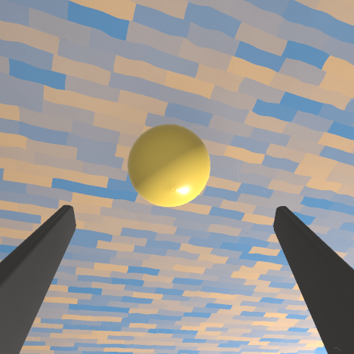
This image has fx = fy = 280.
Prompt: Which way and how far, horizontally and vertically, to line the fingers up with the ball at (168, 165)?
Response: Left: 5mm, up: 4mm.

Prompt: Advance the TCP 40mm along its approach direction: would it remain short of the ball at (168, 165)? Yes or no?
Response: Yes.

